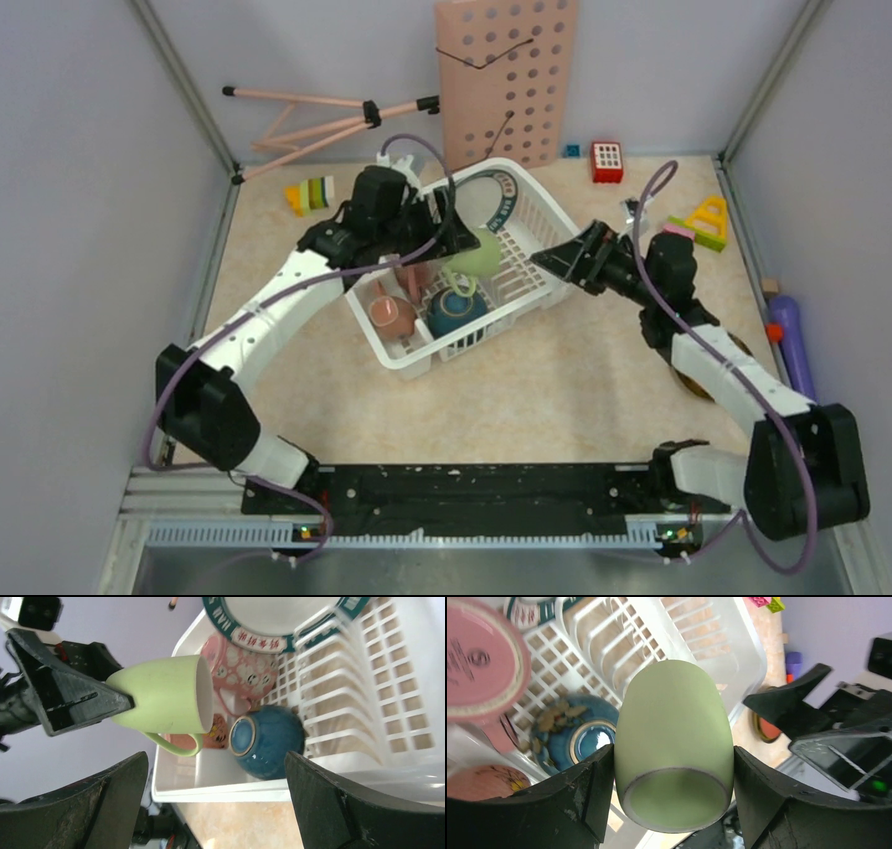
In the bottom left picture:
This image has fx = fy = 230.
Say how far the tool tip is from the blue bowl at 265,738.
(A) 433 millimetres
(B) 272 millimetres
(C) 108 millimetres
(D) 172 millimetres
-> D
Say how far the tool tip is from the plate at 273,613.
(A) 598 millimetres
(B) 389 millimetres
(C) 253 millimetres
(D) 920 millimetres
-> C
